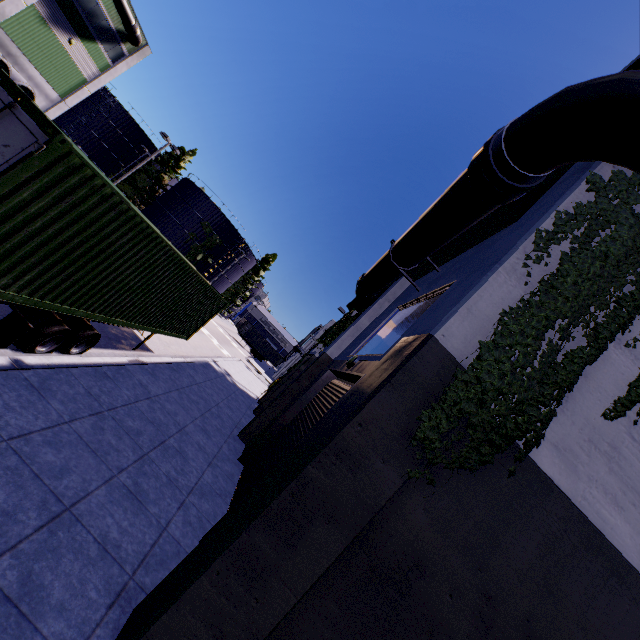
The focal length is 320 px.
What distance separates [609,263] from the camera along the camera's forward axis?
13.4 ft

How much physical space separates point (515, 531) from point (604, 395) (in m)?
2.29

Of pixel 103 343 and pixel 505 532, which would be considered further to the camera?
pixel 103 343

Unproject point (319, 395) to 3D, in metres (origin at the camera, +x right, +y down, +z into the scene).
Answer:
(-0.02, 2.57, 10.90)

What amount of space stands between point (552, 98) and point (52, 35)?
39021 millimetres

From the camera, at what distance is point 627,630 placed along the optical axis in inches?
165

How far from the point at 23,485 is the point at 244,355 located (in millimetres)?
42689

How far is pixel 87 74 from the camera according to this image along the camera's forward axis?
99.6ft

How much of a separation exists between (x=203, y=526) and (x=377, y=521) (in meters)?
4.26

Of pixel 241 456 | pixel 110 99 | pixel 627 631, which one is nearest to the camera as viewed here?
pixel 627 631

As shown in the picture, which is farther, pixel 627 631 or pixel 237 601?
pixel 627 631

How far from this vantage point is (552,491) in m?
4.31

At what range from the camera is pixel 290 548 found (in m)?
3.39

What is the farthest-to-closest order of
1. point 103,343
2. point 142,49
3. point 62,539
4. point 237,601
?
point 142,49 → point 103,343 → point 62,539 → point 237,601

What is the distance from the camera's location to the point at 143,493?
5758 mm

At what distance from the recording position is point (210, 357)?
2258 cm

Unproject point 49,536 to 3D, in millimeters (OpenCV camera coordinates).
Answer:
(-3234, 2589, 3826)

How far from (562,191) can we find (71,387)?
9216 mm

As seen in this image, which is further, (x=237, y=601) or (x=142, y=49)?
(x=142, y=49)

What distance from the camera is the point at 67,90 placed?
3017 centimetres

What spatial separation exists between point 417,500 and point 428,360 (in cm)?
185

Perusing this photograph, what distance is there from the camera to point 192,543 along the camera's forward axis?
5805mm

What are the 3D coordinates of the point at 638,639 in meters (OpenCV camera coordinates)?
(4.18, 4.19, 4.20)
